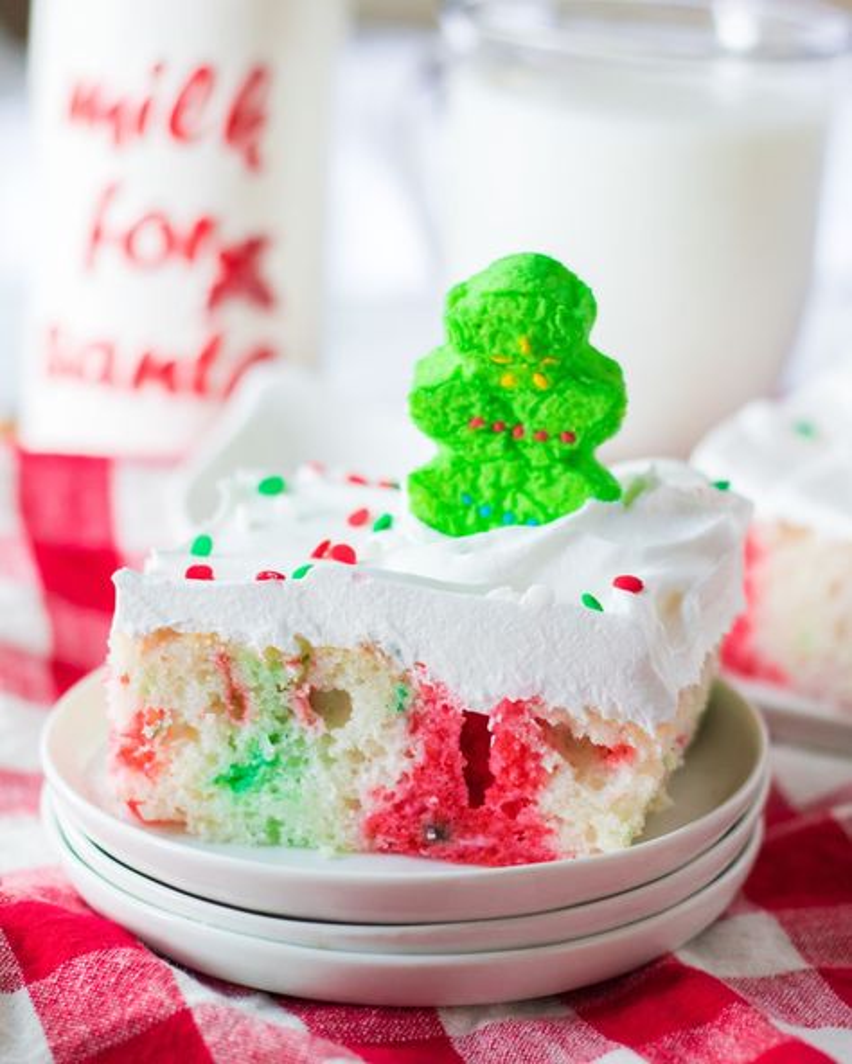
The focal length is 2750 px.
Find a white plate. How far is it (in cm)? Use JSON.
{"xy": [408, 877], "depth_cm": 52.2}
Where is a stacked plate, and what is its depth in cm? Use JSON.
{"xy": [410, 895], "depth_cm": 52.4}
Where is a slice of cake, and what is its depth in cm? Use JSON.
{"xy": [439, 622], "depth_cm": 54.1}
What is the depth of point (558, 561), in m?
0.555
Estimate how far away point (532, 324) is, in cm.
55.2
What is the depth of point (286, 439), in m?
0.765
